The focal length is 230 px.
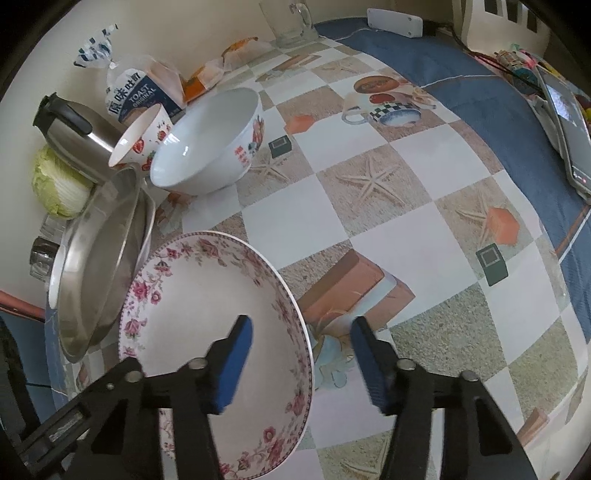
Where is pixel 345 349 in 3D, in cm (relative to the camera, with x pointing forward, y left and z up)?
(12.5, -2.7, -5.3)

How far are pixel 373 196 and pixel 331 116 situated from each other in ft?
0.34

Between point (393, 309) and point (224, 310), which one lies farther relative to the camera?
point (224, 310)

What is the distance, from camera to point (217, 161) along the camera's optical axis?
5.17 inches

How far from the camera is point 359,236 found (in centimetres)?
14.3

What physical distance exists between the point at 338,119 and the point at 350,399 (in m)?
0.22

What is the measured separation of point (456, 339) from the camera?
0.345ft

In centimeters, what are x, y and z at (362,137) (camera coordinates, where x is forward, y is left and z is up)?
(16.5, -5.3, 10.3)

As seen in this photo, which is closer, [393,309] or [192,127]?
[393,309]

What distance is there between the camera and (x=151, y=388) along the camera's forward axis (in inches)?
2.39

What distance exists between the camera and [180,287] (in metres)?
0.17

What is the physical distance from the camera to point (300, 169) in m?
0.17

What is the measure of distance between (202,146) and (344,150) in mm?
136

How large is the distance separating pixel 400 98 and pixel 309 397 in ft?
0.85

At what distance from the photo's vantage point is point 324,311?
5.37 inches

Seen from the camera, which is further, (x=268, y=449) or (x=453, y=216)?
(x=453, y=216)

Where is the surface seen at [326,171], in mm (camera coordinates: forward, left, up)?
(166, -21, 69)

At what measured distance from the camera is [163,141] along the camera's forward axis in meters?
0.17

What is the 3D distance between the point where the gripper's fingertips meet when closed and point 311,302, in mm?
16

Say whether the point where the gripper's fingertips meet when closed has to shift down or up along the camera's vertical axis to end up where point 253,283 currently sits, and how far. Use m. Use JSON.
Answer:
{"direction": "up", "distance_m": 0.022}

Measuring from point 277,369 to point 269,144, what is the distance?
7.49 inches

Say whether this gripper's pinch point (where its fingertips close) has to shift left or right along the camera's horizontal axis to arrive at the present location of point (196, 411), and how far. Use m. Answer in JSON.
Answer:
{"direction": "left", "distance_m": 0.031}

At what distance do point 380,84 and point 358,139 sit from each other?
0.10 m

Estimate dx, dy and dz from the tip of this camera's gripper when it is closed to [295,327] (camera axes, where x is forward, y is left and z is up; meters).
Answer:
(-0.016, 0.003, 0.002)

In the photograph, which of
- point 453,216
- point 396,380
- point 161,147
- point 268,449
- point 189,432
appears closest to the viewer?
point 189,432

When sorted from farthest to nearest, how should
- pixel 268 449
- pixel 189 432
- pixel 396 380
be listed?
1. pixel 268 449
2. pixel 396 380
3. pixel 189 432

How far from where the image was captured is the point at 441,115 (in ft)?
0.49
